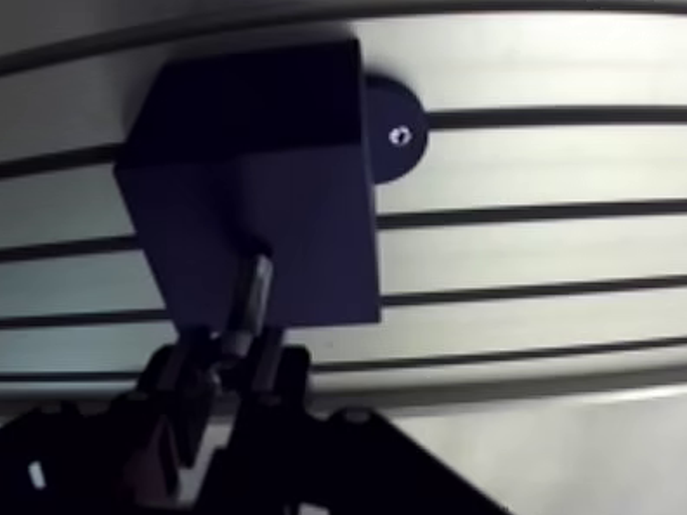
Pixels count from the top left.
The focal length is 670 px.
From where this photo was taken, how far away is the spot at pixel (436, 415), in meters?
Looks like 0.378 m.
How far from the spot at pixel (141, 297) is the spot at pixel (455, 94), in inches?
It's about 7.3 in.
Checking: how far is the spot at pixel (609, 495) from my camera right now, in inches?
17.7 in or so.
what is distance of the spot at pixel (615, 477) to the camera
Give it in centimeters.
43.1 cm.
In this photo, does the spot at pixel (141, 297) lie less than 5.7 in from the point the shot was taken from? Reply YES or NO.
NO
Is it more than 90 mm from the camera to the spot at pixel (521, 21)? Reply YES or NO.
YES
